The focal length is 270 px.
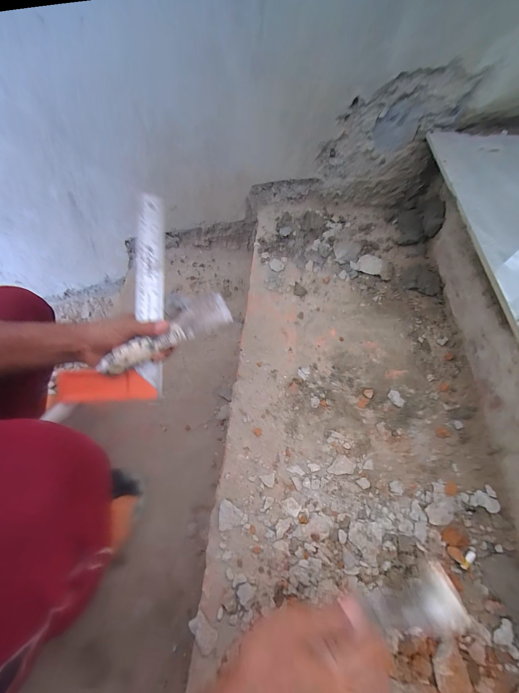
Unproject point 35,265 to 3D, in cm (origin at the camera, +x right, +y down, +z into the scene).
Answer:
(-64.6, -23.4, 77.6)

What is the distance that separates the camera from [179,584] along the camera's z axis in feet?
1.479

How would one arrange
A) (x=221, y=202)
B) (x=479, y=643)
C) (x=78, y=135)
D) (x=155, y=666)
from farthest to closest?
(x=221, y=202)
(x=78, y=135)
(x=155, y=666)
(x=479, y=643)

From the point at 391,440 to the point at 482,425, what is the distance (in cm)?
14.6

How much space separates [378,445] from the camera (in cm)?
41.5

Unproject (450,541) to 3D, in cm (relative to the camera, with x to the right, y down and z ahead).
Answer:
(25.1, 25.6, 35.4)

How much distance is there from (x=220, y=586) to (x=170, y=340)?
0.323 m

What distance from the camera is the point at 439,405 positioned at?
1.455 ft

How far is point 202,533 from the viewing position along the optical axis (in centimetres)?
48.0

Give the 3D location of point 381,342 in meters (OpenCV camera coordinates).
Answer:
(0.229, -0.008, 0.503)

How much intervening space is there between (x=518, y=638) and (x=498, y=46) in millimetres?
800

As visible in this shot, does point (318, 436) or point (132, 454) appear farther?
point (132, 454)

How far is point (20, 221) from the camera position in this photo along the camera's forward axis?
669 mm

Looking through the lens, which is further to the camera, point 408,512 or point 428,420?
point 428,420

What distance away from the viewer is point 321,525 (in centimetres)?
36.0

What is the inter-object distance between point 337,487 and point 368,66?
0.675 metres

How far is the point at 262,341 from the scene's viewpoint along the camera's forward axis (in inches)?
19.67

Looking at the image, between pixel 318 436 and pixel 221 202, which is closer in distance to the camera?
pixel 318 436

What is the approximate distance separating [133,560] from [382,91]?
92.6cm

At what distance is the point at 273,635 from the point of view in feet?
0.742

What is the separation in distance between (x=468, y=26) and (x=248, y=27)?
1.146 ft

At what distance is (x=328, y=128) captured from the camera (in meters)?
0.583

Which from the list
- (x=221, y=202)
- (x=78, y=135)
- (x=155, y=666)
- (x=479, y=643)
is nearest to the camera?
(x=479, y=643)
